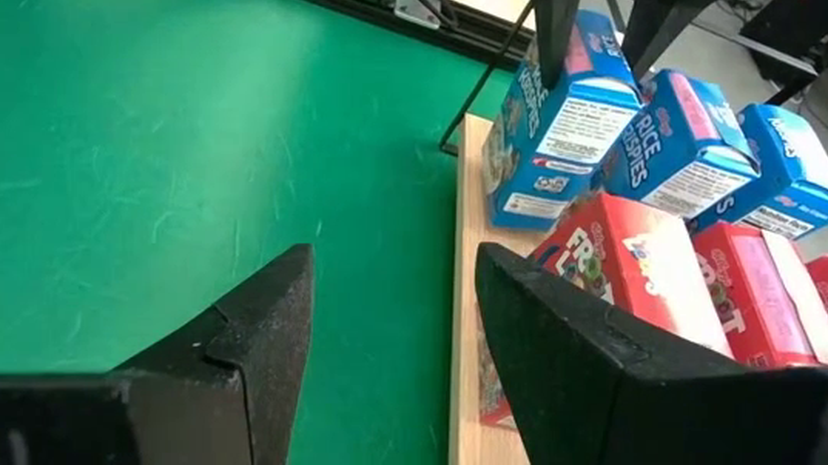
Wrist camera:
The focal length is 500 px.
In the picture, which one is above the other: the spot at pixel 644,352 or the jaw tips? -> the jaw tips
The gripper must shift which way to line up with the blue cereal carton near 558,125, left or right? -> right
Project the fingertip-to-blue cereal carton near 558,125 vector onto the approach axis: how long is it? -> 165 millimetres
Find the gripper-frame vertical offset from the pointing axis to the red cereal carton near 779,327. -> down: 67 millimetres
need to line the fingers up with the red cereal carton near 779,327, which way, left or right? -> right
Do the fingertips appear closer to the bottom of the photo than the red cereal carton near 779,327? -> no
